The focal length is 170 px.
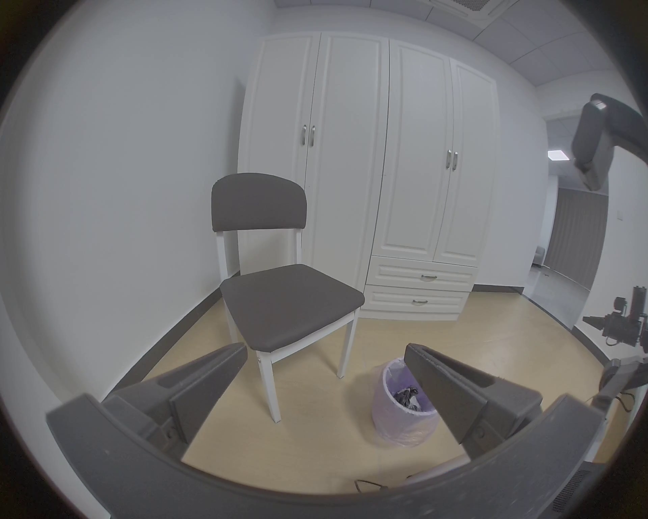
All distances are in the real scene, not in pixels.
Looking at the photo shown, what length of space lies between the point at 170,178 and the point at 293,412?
1.146 metres

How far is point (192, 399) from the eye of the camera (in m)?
0.046

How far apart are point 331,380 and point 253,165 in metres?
1.140

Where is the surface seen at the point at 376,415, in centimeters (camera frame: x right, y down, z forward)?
(18.1, 52.2, 45.7)

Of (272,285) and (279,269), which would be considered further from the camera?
(279,269)

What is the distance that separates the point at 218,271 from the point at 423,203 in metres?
1.378

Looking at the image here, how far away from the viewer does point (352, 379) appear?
69.2 centimetres

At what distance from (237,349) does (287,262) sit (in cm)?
95.0

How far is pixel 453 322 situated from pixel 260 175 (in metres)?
1.531

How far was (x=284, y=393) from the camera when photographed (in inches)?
23.60

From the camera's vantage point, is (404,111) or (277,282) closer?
(277,282)

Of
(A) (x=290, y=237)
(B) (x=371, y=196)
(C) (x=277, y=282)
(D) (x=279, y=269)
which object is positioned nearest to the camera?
(C) (x=277, y=282)

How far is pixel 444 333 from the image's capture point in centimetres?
98.4

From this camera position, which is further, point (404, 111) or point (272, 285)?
point (404, 111)

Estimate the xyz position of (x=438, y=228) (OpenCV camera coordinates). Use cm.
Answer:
(67.0, -18.8, 89.9)

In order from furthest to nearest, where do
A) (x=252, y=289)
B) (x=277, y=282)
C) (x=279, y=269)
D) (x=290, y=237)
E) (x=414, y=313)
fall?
(x=414, y=313) → (x=290, y=237) → (x=279, y=269) → (x=277, y=282) → (x=252, y=289)

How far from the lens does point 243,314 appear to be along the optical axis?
0.415 meters

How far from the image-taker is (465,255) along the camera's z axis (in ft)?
3.063

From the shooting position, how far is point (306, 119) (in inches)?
29.58

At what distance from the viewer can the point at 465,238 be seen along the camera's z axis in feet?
2.956

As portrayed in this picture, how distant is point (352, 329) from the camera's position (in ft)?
1.971

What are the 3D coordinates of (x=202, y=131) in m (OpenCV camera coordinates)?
(-0.684, -0.732, 0.730)

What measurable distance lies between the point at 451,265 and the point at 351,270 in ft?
2.130
